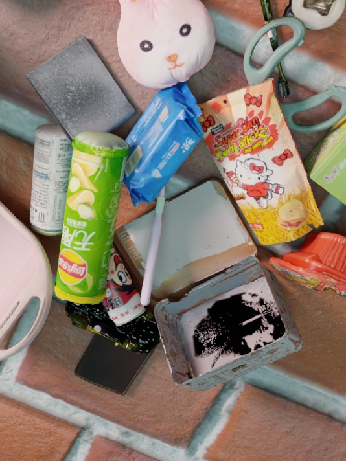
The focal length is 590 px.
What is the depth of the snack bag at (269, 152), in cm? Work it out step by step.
Opposite edges: (233, 91), (287, 242)
Real size parallel to the image plane: about 20.8 cm
Apparent size = sqrt((287 - 233)^2 + (242 - 91)^2) = 160 px
Depth = focal length * real size / apparent size = 590 * 20.8 / 160 = 76.7 cm
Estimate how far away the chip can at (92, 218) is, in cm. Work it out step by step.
Opposite edges: (102, 131), (73, 302)
Real size parallel to the image plane: about 22.3 cm
Apparent size = sqrt((102 - 73)^2 + (302 - 131)^2) = 173 px
Depth = focal length * real size / apparent size = 590 * 22.3 / 173 = 76.1 cm
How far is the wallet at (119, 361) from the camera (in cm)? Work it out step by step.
Opposite edges: (86, 348), (139, 372)
Real size parallel to the image plane: about 9.4 cm
Apparent size = sqrt((139 - 86)^2 + (372 - 348)^2) = 58 px
Depth = focal length * real size / apparent size = 590 * 9.4 / 58 = 95.6 cm
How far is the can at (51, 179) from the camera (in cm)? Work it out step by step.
Opposite edges: (54, 124), (47, 235)
Real size parallel to the image plane: about 15.4 cm
Apparent size = sqrt((54 - 47)^2 + (235 - 124)^2) = 111 px
Depth = focal length * real size / apparent size = 590 * 15.4 / 111 = 81.9 cm
